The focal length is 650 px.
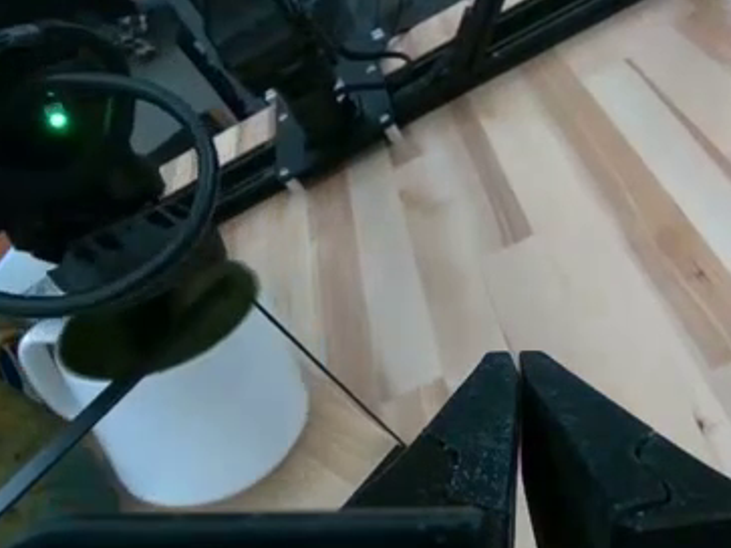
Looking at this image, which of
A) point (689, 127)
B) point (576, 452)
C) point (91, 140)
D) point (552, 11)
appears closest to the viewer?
point (576, 452)

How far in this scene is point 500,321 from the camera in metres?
0.403

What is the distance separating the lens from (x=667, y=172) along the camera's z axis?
406 mm

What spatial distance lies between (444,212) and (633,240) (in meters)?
0.158

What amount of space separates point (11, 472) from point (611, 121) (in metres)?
0.430

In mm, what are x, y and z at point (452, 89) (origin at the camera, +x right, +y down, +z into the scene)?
(81, -171, 598)

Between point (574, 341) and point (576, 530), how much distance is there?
310mm

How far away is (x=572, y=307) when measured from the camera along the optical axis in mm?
379

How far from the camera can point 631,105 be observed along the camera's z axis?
0.468 m

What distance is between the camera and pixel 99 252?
283mm

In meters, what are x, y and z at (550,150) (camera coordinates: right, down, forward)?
(0.142, -0.095, 0.484)

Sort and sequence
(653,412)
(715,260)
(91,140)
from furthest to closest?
(715,260), (653,412), (91,140)

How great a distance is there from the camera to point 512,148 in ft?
1.674

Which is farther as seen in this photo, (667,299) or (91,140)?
(667,299)

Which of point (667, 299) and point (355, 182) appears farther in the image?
point (355, 182)

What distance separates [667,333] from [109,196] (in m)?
0.281

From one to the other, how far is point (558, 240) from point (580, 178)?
0.059 metres

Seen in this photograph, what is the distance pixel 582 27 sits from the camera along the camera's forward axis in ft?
1.848

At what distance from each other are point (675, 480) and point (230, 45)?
0.524 meters

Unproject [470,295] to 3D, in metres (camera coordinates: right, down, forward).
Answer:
(0.071, 0.014, 0.431)

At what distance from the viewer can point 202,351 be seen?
0.286 m

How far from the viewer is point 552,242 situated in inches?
16.58

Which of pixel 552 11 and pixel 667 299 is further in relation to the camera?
pixel 552 11
